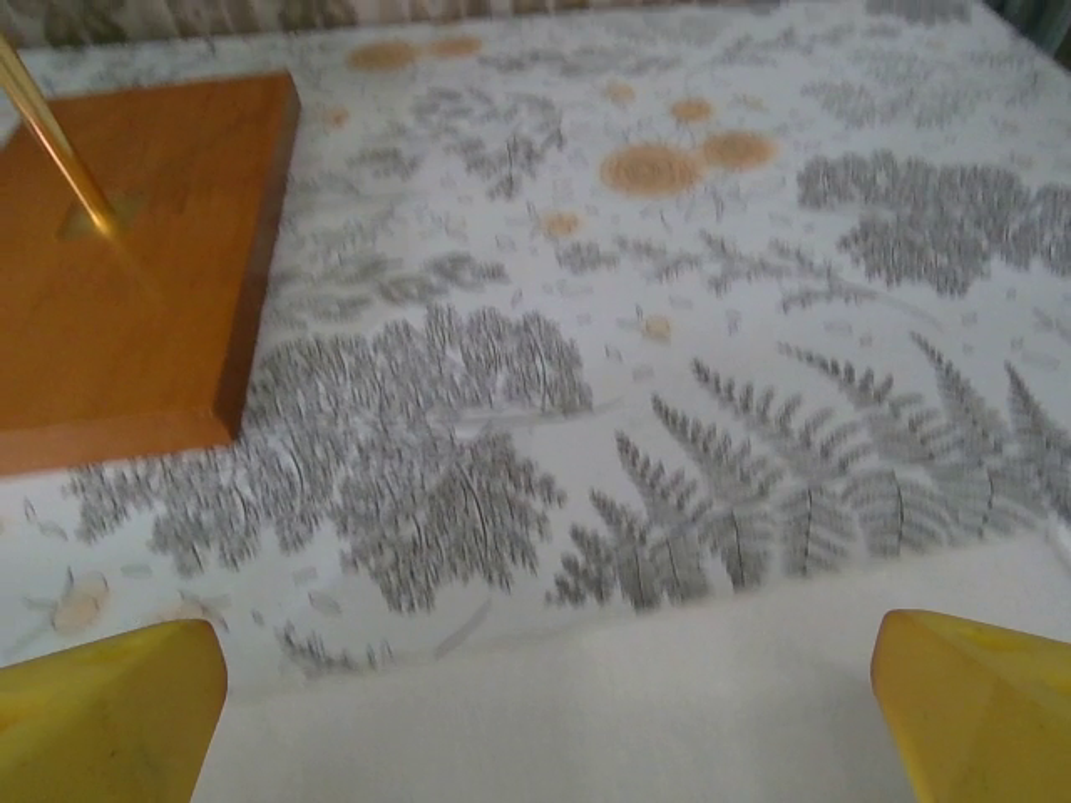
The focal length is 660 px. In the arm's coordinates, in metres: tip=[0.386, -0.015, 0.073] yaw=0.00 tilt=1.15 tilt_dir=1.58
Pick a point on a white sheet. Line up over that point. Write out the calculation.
White sheet: at (670, 721)
Where the gripper would land: (560, 752)
Gap right in the picture ≈ 0.024 m
Gap up in the picture ≈ 0.005 m
Picture right, in the arm's axes = (cos(yaw), sin(yaw)) = (cos(0.00), sin(0.00)) = (1.000, 0.000)
Picture up, in the arm's axes = (-sin(yaw), cos(yaw)) = (0.000, 1.000)
Move = gap right × picture right + gap up × picture up = 0.024 × (1.000, 0.000) + 0.005 × (0.000, 1.000) = (0.024, 0.005) m
New position = tip + move = (0.386, -0.015) + (0.024, 0.005) = (0.410, -0.010) m
Length of the move = √(0.024² + 0.005²) = 0.025 m
Lined up before the move (within 0.02 m)? 0.025 ≥ 0.02, so no
